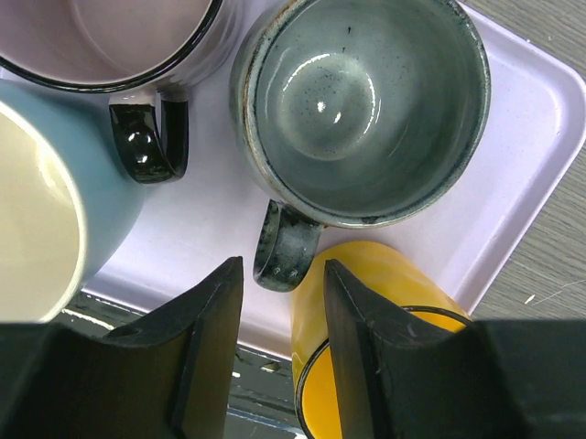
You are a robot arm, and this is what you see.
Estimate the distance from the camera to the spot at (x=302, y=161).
~187 millimetres.
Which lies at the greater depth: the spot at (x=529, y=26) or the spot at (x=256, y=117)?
The spot at (x=529, y=26).
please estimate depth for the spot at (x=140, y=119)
~120 millimetres.
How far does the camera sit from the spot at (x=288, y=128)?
~187 millimetres.
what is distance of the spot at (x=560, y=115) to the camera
~203 millimetres.
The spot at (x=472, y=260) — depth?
~230 millimetres.
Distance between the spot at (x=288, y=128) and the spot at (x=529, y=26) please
~142 millimetres.
